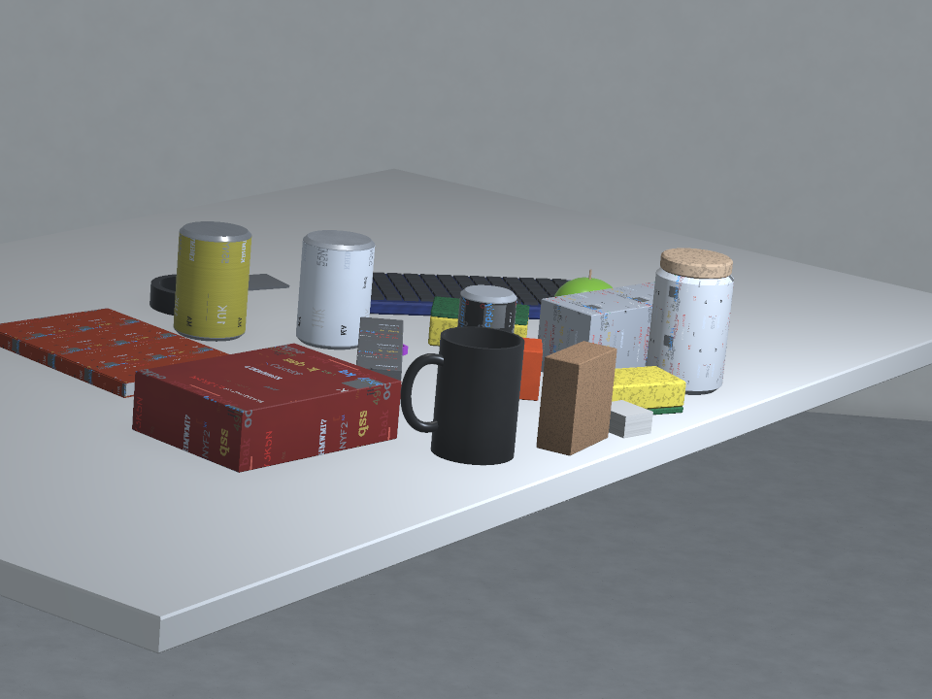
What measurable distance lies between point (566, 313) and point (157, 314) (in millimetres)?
443

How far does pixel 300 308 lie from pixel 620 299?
32.8 centimetres

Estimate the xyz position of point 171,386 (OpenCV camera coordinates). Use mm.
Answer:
(-263, 33, 2577)

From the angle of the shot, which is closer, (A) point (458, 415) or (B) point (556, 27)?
(A) point (458, 415)

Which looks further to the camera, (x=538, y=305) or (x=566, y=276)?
(x=566, y=276)

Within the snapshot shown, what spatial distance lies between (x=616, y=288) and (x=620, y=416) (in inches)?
11.30

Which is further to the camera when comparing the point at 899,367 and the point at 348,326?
the point at 899,367

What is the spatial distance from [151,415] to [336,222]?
944 mm

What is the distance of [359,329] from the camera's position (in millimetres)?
2874

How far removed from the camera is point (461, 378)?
2.59 meters

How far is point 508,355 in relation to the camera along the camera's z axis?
259.2 cm

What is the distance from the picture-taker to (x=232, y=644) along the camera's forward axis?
4.61m

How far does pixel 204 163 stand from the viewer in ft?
19.83

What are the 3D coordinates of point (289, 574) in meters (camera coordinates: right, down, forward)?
(-0.140, 0.179, 2.297)

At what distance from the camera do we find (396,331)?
2877 mm

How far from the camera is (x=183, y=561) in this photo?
2.30 metres

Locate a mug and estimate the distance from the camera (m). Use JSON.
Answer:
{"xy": [471, 395], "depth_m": 2.594}

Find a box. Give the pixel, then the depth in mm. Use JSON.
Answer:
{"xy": [265, 406], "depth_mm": 2537}

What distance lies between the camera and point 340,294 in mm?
2930
